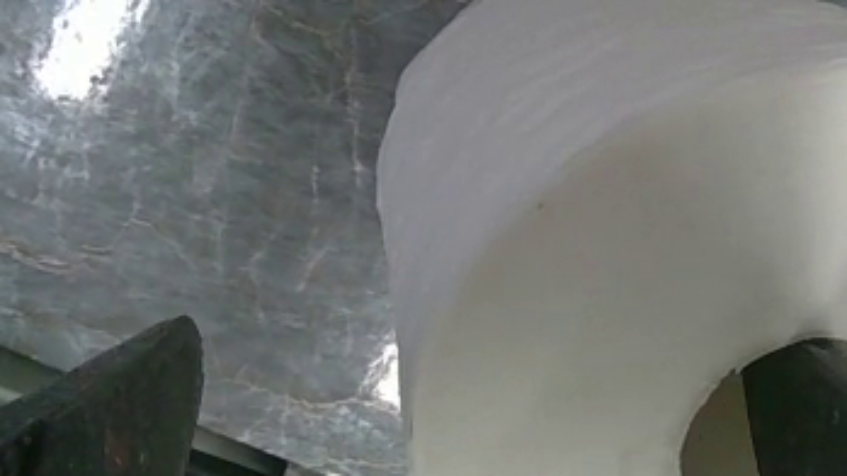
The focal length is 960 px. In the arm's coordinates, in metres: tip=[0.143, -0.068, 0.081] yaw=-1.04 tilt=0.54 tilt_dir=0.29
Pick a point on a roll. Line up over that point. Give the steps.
Roll: pixel (663, 171)
Going straight down, the gripper lands at: (469, 344)
Gap right in the picture: about 0.020 m
Gap up in the picture: about 0.036 m
Picture right, in the arm's axes = (cos(yaw), sin(yaw)) = (cos(-1.04), sin(-1.04)) = (0.506, -0.862)
Picture up, in the arm's axes = (-sin(yaw), cos(yaw)) = (0.862, 0.506)
Move = gap right * picture right + gap up * picture up = 0.020 * (0.506, -0.862) + 0.036 * (0.862, 0.506) = (0.041, 0.001) m
Target = tip + move = (0.143, -0.068) + (0.041, 0.001) = (0.184, -0.067) m
Length of the move = sqrt(0.041^2 + 0.001^2) = 0.041 m
Lined up already (within 0.02 m)? 0.041 >= 0.02, so no
